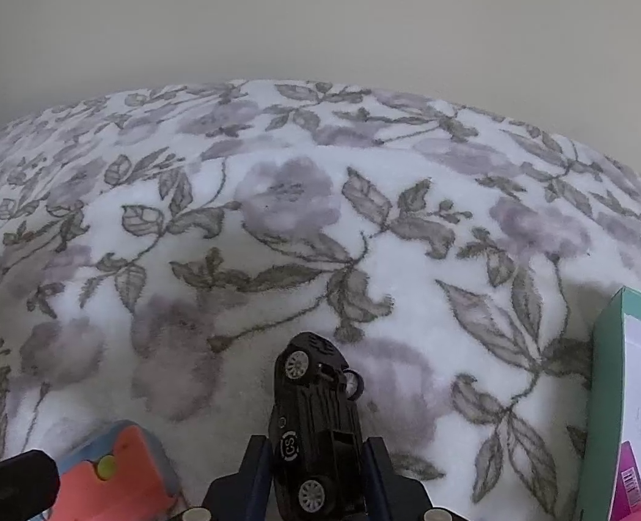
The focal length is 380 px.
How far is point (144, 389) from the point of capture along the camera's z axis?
0.484 feet

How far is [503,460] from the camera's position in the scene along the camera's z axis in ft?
0.392

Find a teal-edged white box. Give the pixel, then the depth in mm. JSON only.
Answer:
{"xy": [605, 406], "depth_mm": 112}

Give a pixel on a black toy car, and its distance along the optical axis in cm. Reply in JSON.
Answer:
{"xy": [316, 443], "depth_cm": 10.3}

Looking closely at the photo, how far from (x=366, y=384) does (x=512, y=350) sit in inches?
2.74

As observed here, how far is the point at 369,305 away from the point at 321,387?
0.060 metres

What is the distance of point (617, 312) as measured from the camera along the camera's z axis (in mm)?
130

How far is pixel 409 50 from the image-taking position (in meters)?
0.311

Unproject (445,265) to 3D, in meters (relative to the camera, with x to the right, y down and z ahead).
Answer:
(0.063, 0.001, 0.184)

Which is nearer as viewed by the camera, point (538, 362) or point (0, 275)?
point (538, 362)

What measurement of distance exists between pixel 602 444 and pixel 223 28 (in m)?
0.464

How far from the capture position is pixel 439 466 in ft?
0.396

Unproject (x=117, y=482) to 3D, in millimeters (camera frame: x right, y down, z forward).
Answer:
(-73, 75, 102)

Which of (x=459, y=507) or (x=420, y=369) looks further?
(x=420, y=369)

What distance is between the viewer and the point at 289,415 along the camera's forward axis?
4.41 inches

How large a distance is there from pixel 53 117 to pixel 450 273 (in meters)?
0.588

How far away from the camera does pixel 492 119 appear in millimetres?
294

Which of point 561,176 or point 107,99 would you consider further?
point 107,99

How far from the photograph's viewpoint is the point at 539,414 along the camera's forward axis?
5.13 inches
